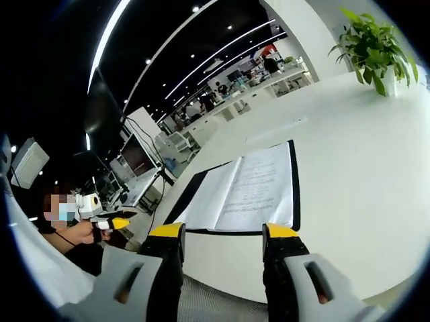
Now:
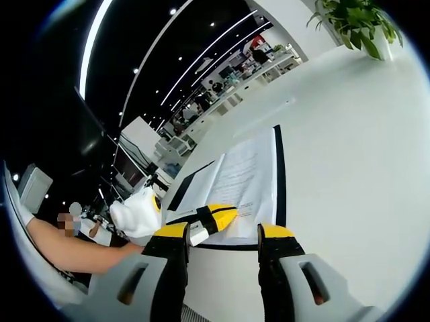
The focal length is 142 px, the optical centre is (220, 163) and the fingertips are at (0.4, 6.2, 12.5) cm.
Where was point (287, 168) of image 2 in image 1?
[301, 177]
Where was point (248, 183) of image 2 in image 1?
[269, 184]
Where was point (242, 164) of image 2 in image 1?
[261, 167]
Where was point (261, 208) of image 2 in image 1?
[281, 203]
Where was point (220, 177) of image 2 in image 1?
[240, 177]
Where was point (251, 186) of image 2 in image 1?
[272, 186]
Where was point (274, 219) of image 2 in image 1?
[292, 217]
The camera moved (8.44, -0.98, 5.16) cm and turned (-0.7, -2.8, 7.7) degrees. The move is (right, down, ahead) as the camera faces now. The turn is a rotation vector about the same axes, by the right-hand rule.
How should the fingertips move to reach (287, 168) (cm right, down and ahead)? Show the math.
In image 1: (301, 177)
Lens distortion: too large to triangulate
Depth ≈ 23.3 cm
Right of the camera ≈ 11.9 cm
Down from the camera ≈ 0.8 cm
Offset = (right, down, depth) - fingertips = (11.9, 0.8, 23.3) - (0.4, 6.2, 12.5) = (11.5, -5.4, 10.8) cm
Is that point where the fingertips would close? no
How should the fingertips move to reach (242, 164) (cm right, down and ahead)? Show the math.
In image 1: (261, 167)
Lens distortion: small
Without the rotation = (261, 167) rotated by (0.7, 2.8, -7.7) degrees = (269, 159)
Shift in x = 269 - 242 = 27 px
Pixels from centre = 269 - 220 = 49 px
Depth = (focal length × move right - pixels from centre × move ahead) / shift = (142 × 8.44 - 49 × 5.16) / 27 = (1198.48 - 252.84) / 27 = 945.64 / 27 = 35.0 cm
Right of the camera ≈ 5.3 cm
Down from the camera ≈ 0.0 cm
Offset = (right, down, depth) - fingertips = (5.3, 0.0, 35.0) - (0.4, 6.2, 12.5) = (4.9, -6.2, 22.5) cm
Is that point where the fingertips would close? no
